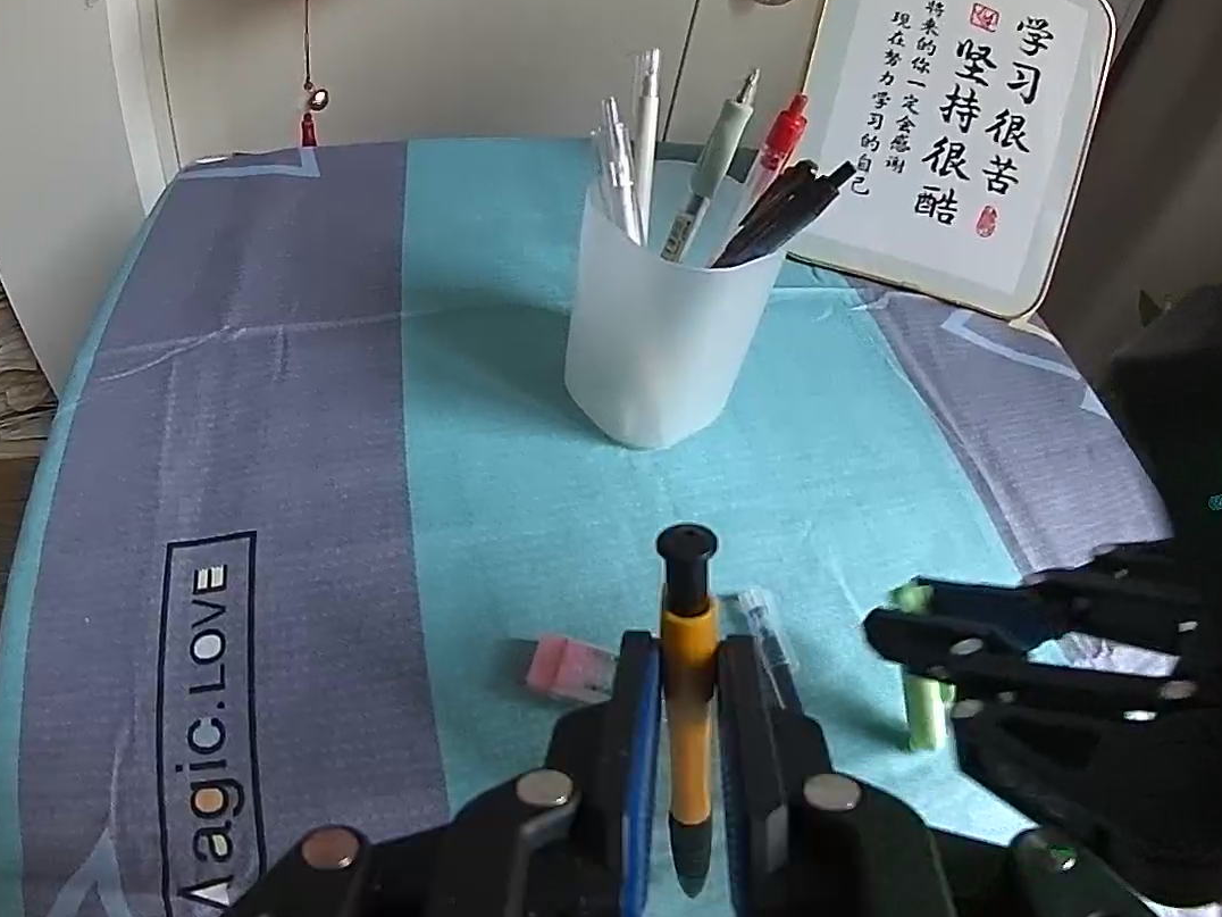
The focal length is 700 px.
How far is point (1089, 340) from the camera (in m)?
0.84
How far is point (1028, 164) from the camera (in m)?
0.37
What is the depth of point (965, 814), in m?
0.22
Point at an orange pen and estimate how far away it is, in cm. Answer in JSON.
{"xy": [689, 617], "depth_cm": 11.4}
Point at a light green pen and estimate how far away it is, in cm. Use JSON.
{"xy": [714, 160], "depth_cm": 24.9}
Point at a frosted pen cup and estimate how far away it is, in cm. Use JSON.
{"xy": [658, 340], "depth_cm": 24.5}
